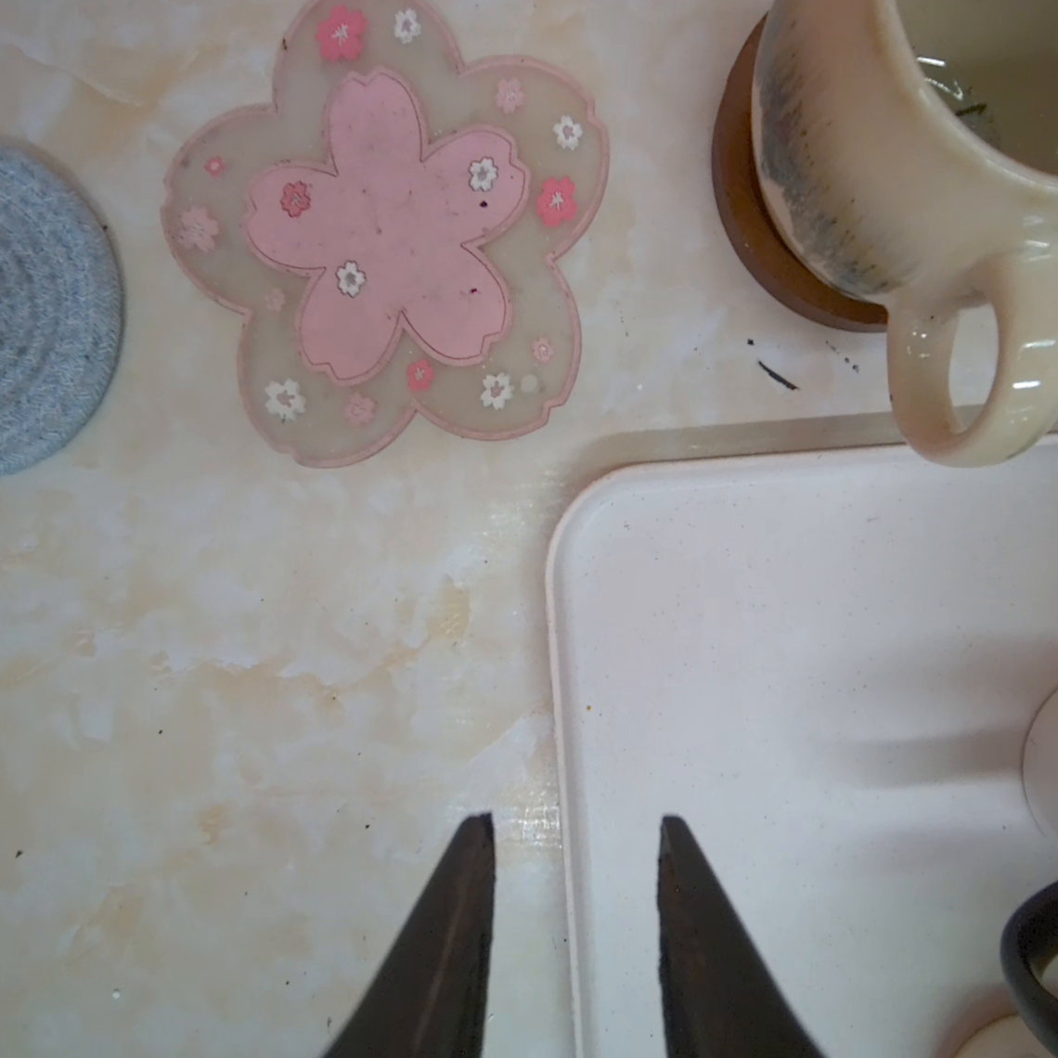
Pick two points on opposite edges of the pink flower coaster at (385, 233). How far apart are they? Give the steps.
Actual span ≈ 14.0 cm
Edge pixels: (168, 195), (562, 253)
Apparent span = √((562 - 168)² + (253 - 195)²) = 398 px
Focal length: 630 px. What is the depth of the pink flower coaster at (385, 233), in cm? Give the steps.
Distance = focal length × actual span / apparent span = 630 × 14.0 / 398 = 22.2 cm
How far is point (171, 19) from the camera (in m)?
0.218
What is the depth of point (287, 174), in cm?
21.7
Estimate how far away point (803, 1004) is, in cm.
21.9
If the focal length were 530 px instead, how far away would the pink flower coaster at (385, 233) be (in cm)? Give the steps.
Distance = focal length × actual span / apparent span = 530 × 14.0 / 398 = 18.6 cm
